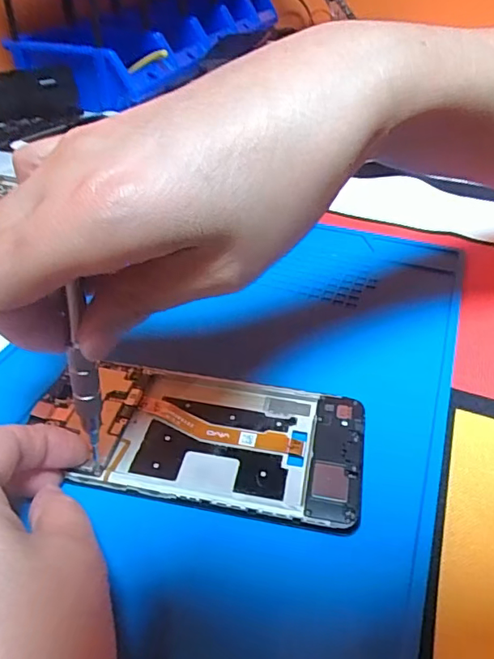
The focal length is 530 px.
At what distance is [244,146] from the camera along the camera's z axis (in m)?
0.148

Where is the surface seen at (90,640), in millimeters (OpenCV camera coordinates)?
(-40, 80, 136)

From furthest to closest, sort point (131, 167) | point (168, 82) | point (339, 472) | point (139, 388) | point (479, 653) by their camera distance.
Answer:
point (168, 82), point (139, 388), point (339, 472), point (479, 653), point (131, 167)

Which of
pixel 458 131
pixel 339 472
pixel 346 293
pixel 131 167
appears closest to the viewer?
pixel 131 167

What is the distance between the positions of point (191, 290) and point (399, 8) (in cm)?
121.4

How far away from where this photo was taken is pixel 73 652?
130mm

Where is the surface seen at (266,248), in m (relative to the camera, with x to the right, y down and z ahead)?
(0.006, -0.025, 0.162)

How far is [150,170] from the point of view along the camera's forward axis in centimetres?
14.2

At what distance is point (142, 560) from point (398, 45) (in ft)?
0.648

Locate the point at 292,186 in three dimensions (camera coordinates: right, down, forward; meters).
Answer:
(0.013, -0.042, 0.155)

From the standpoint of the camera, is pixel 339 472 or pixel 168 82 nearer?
pixel 339 472

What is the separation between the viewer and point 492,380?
278mm

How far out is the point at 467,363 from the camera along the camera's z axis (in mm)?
288

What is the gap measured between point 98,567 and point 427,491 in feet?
0.445

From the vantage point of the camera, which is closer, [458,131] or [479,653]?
[479,653]

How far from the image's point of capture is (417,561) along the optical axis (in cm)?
19.6

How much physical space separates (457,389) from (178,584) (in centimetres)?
16.8

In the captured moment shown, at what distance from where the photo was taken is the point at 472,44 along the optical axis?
186mm

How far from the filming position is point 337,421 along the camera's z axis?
9.58 inches

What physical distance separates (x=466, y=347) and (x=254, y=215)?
19.4 cm

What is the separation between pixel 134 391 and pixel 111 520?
65mm

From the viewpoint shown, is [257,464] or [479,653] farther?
[257,464]

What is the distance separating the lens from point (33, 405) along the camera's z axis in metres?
0.246
